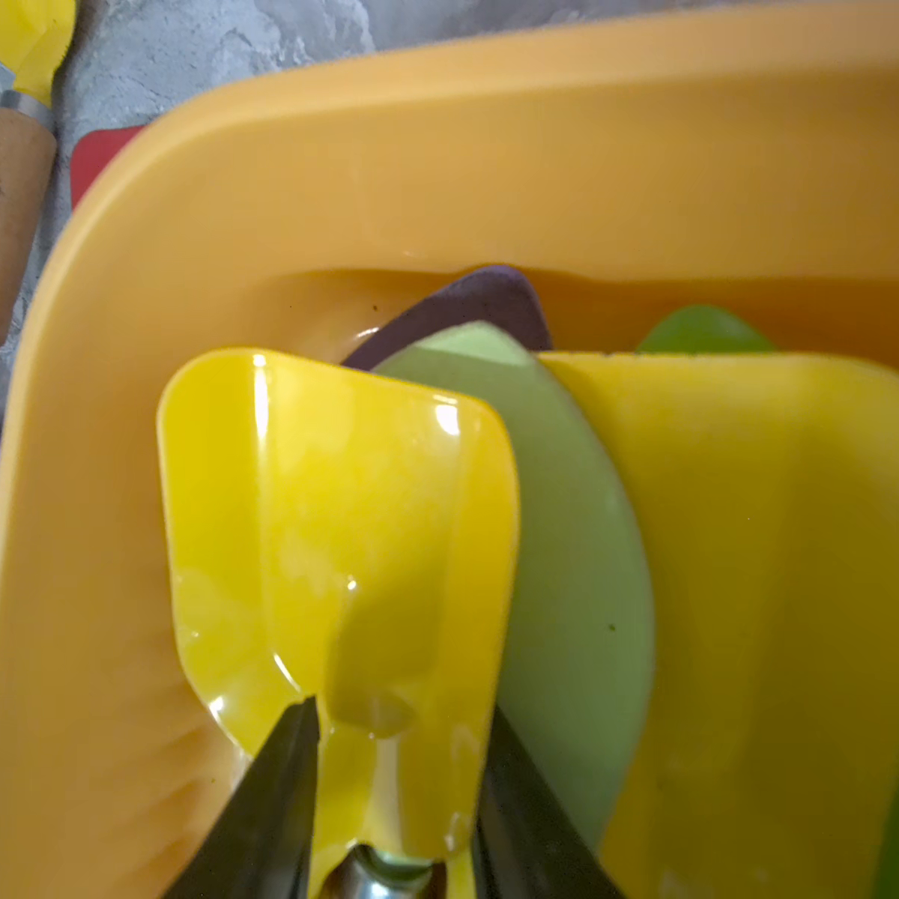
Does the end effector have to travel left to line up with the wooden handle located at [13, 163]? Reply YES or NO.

YES.

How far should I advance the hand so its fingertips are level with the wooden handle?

About 14.2 cm.

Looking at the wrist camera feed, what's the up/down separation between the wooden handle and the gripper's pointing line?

9.1 cm up.

